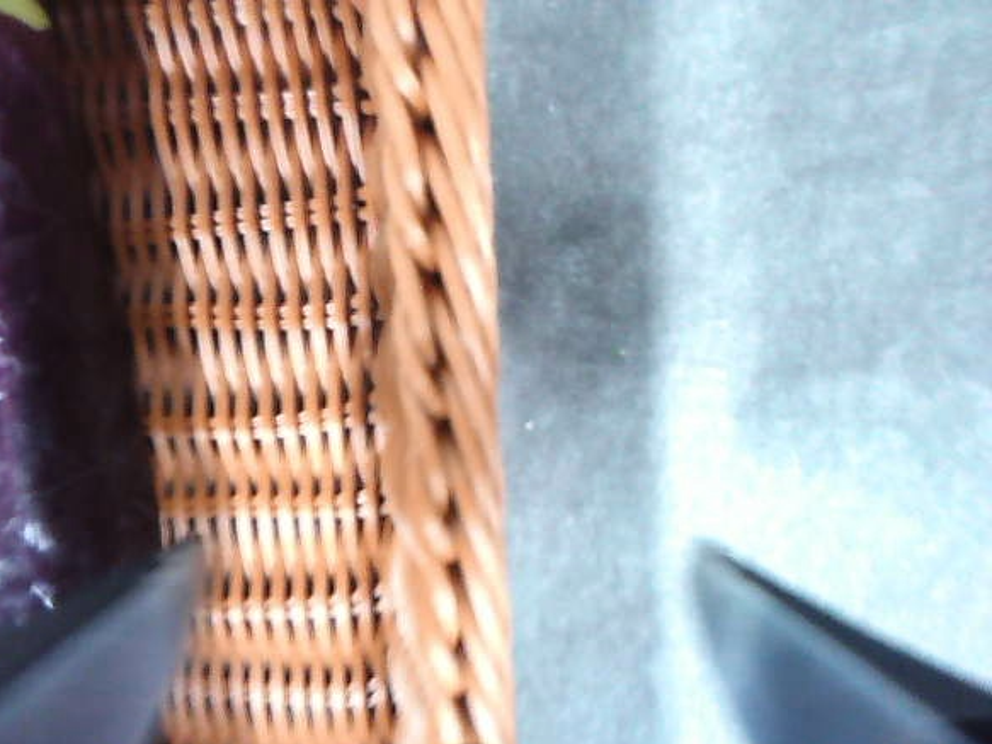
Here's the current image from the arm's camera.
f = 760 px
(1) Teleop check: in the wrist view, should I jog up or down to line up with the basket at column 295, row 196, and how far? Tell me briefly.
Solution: I'd say 5.6 centimeters up.
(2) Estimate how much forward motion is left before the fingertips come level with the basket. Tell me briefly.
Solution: Roughly 5.6 centimeters ahead of the tips.
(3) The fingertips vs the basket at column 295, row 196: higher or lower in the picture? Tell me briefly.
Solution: The fingertips are lower in the picture.
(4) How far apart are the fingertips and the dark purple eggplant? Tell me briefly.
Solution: Around 8.9 centimeters to the dark purple eggplant.
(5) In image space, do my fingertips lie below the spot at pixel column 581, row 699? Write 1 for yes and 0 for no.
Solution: 0.
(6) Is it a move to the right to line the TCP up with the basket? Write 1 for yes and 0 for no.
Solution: 0
